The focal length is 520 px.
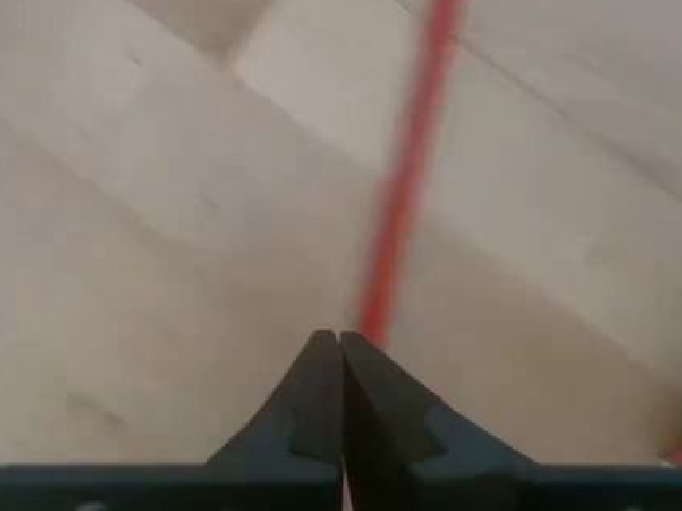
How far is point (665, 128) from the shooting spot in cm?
16.0

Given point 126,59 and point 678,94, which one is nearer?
point 126,59

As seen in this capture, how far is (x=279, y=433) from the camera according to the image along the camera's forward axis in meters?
0.066

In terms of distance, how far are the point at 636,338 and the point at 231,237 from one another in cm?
11.9

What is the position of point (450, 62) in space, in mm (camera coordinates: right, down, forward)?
(31, -55, 152)

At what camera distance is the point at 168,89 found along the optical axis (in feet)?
0.461

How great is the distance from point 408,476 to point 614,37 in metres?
0.151

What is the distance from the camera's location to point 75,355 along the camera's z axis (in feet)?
0.435

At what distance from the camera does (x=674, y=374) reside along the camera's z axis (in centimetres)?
15.5

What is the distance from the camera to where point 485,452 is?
6.6cm

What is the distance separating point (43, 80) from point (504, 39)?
131 mm

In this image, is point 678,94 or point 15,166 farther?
point 678,94

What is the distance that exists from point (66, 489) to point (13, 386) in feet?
0.386

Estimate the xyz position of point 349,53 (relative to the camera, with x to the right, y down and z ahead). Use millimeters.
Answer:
(2, -58, 148)

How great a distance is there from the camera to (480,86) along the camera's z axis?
0.153 meters

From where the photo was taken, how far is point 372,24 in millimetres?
150

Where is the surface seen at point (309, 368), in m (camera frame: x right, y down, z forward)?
(-0.006, 0.020, 0.089)

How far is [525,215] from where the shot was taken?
15.2cm

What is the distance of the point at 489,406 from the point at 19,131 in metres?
0.151

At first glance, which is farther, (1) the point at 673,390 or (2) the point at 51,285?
(1) the point at 673,390
